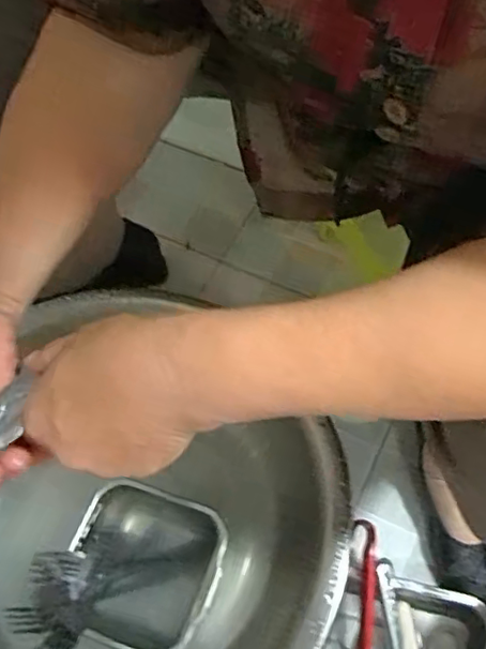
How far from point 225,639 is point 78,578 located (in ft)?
0.54

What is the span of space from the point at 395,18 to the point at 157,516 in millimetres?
576

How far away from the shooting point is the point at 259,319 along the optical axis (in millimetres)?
265

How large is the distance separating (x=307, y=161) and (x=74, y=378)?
0.25m

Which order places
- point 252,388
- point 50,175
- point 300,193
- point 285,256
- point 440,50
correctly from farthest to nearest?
point 285,256 → point 300,193 → point 50,175 → point 252,388 → point 440,50

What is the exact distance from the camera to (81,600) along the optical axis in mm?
580

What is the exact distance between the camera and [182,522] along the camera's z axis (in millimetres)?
685

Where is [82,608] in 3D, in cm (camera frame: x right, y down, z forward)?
(-14.4, 26.1, 57.7)

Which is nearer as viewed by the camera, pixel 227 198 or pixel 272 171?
pixel 272 171

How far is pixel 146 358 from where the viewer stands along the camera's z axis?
0.28m

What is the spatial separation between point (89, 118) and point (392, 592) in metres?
0.52

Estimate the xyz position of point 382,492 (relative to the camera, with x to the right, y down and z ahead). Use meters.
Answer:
(0.165, 0.196, 0.698)

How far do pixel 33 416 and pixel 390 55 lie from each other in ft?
0.77

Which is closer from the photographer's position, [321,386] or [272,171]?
[321,386]

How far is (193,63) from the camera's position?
0.42 m

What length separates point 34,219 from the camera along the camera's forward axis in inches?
15.18

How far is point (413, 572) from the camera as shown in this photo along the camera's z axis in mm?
648

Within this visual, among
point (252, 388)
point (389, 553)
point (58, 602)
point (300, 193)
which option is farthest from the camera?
point (389, 553)

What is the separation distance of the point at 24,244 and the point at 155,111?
0.12 meters

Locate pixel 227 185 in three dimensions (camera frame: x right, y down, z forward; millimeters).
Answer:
(-18, -194, 871)

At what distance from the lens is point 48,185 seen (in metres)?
0.39

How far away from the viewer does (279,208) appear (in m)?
0.53

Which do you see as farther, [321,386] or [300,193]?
[300,193]
